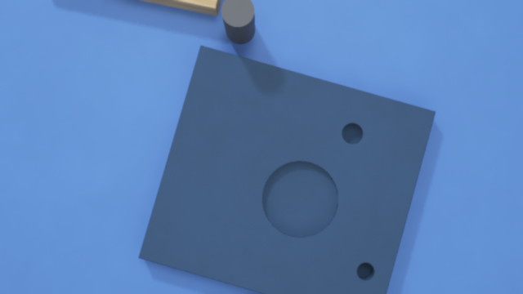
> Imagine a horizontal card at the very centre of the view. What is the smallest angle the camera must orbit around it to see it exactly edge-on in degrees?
87 deg
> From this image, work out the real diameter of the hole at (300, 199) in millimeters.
47 millimeters
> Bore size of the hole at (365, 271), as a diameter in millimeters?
11 millimeters
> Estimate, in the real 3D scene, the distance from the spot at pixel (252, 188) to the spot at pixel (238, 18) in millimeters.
103 millimeters
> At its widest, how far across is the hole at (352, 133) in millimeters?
13 millimeters
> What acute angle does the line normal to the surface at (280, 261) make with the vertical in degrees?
0 deg
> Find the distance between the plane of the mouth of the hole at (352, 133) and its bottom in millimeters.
8 millimeters
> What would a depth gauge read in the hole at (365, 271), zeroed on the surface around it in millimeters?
12 millimeters
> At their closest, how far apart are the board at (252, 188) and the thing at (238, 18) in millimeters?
10 millimeters
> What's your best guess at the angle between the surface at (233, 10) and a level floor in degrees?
0 deg
